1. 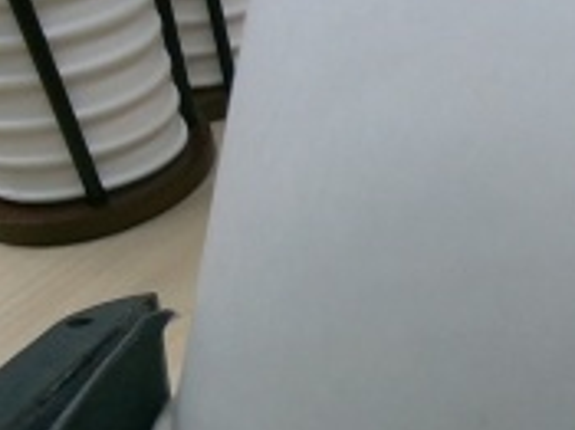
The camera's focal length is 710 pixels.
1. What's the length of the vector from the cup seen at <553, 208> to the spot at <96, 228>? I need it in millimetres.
244 mm
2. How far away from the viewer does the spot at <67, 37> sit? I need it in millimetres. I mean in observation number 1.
248 mm
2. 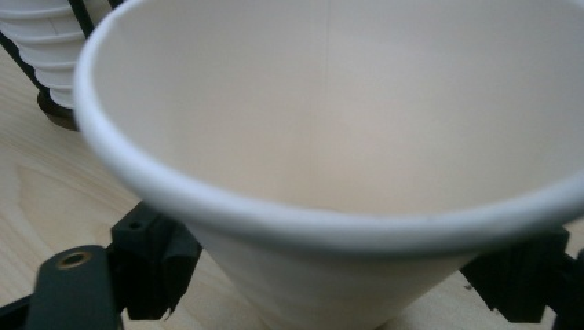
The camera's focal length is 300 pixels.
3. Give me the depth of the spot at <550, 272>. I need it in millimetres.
66 mm
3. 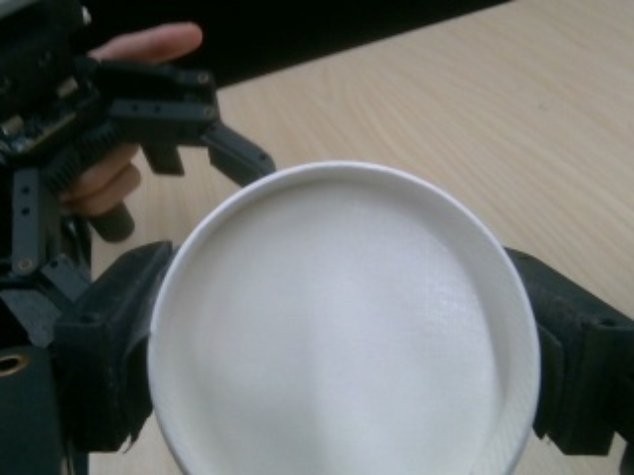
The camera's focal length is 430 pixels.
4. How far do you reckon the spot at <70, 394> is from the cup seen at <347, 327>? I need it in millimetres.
47 mm
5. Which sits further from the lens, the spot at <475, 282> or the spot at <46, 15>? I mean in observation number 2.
The spot at <46, 15>
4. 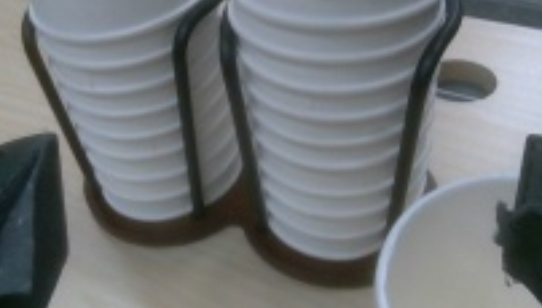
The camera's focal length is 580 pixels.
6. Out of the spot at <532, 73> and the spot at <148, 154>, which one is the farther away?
The spot at <532, 73>
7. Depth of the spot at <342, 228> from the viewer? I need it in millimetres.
272 mm
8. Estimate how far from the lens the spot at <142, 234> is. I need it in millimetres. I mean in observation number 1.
283 mm
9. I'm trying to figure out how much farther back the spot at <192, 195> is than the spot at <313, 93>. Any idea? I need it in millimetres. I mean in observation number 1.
237 mm
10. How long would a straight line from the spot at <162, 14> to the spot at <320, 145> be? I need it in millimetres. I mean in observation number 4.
87 mm
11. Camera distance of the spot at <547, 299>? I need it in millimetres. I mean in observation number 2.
67 mm
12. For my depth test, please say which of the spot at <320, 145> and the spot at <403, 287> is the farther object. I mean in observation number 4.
The spot at <320, 145>
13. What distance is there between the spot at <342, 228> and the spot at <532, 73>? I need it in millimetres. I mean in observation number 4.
216 mm
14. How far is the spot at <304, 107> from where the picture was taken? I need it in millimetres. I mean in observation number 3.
412 mm
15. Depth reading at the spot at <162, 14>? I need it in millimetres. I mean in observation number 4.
243 mm
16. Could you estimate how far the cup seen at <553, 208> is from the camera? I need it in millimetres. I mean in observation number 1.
53 mm
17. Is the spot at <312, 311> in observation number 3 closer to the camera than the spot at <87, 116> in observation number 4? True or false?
True
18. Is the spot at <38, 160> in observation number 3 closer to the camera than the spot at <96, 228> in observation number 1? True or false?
True
